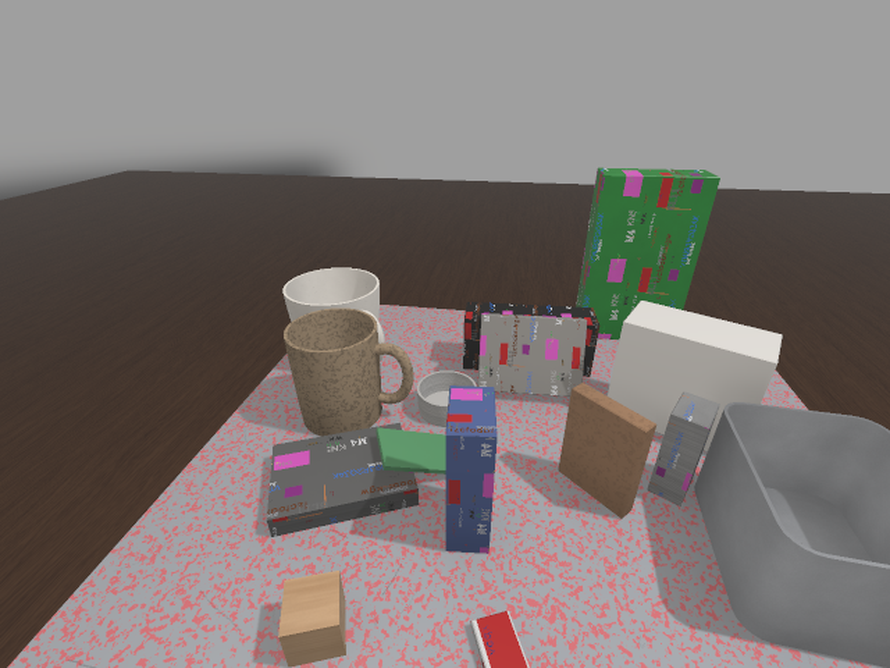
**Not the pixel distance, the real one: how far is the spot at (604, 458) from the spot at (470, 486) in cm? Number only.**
11

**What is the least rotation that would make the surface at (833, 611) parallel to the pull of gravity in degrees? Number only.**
0

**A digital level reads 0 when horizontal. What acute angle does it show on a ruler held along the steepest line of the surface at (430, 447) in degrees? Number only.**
20

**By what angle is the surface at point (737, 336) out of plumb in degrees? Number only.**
90

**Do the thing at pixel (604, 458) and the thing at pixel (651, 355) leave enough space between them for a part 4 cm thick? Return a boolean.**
true

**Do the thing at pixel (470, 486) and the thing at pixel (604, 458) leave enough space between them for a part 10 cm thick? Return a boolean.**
false

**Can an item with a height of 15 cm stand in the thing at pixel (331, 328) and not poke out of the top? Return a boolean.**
false

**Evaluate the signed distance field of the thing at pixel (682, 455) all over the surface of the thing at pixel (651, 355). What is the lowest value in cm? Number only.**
4

